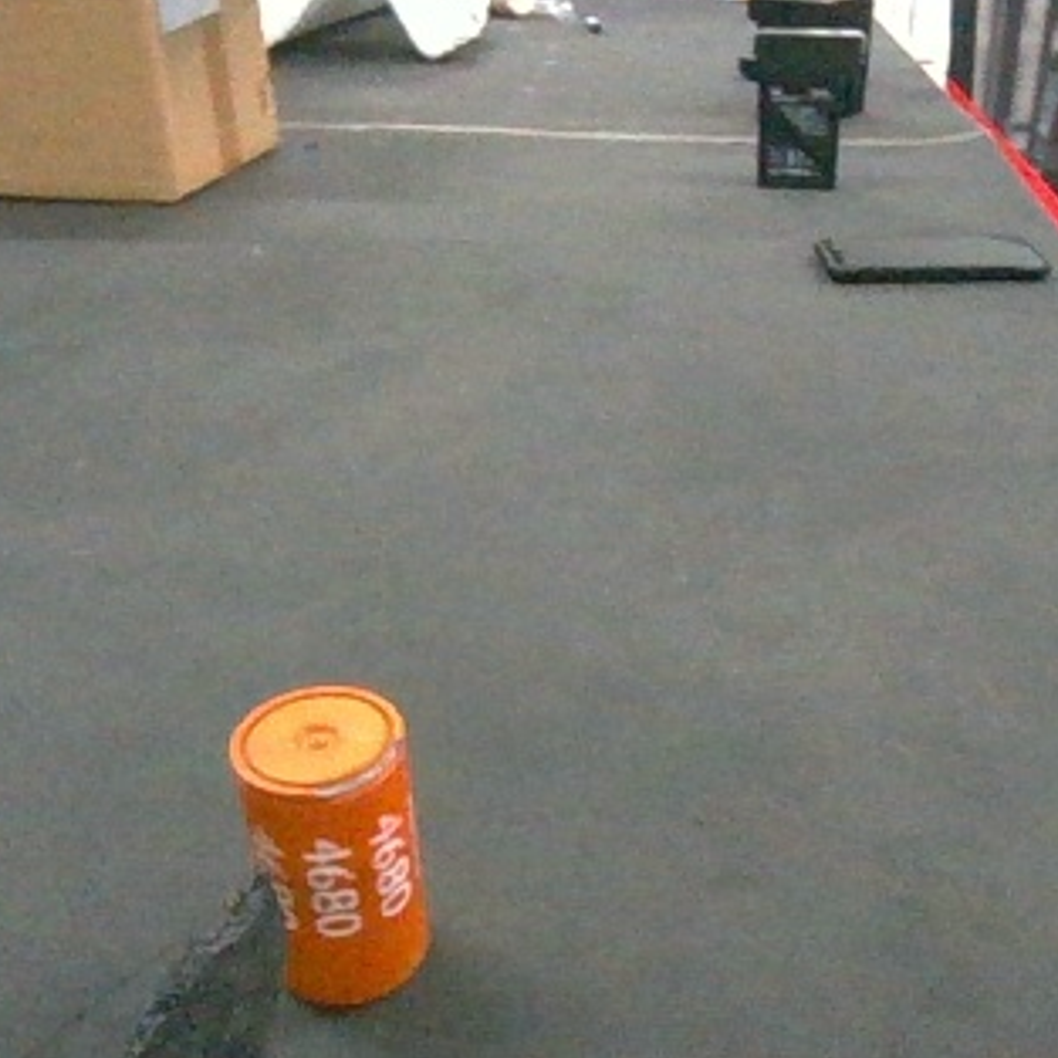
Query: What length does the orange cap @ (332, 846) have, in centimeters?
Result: 9.1 cm
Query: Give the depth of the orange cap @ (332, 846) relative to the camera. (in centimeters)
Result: 35.1 cm
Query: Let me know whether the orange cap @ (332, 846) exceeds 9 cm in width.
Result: No
